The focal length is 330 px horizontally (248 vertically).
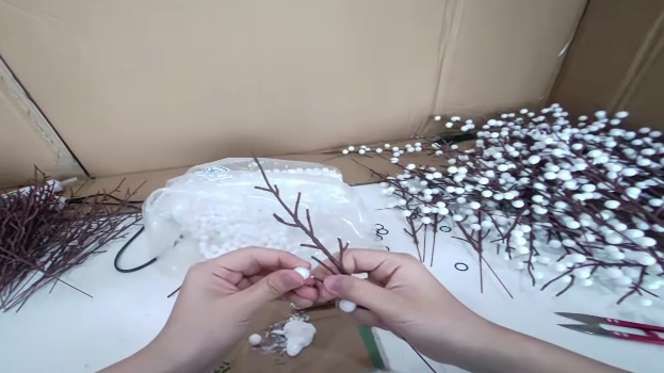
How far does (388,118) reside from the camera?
0.66m

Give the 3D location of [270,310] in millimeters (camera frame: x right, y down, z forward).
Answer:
(-61, 159, 324)

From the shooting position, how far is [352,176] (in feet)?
1.90

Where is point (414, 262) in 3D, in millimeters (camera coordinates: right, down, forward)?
(57, 71, 249)

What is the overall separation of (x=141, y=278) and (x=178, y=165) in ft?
1.08

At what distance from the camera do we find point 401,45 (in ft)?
1.89

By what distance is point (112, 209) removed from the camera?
49.3 cm

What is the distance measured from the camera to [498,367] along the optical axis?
0.22 m

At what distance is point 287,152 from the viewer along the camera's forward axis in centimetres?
68.4

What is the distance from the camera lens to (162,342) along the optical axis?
0.20m

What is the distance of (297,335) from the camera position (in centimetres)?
30.5

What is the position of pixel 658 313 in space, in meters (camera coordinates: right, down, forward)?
(0.287, 0.149, 0.341)

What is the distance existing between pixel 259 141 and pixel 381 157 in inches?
9.47

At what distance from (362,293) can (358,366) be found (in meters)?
0.13

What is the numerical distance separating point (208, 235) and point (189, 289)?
220 mm

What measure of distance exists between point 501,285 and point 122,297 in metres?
0.41

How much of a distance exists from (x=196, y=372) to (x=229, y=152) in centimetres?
53.3

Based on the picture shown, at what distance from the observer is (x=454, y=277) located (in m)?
0.38
